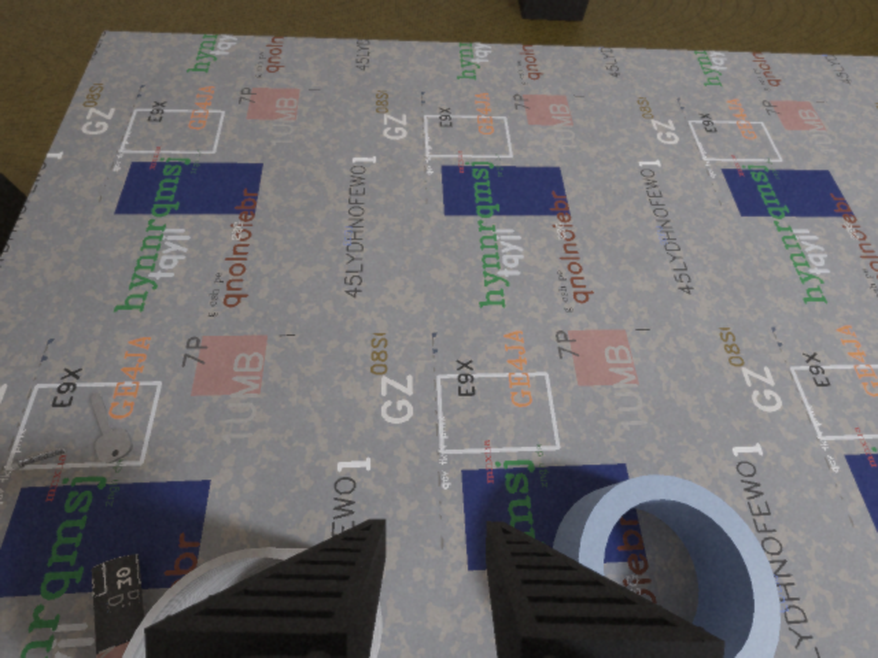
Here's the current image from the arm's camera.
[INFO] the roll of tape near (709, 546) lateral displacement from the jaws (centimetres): right: 15.4
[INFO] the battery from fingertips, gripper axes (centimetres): left: 16.4 / down: 9.3 / forward: 9.7
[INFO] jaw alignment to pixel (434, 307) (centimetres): left: 0.4 / up: 5.3
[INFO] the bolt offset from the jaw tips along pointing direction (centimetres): 14.5
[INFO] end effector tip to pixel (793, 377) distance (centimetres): 33.7
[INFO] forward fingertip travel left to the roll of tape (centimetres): 12.5
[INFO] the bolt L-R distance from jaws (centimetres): left: 24.3
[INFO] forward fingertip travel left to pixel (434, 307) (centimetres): 22.3
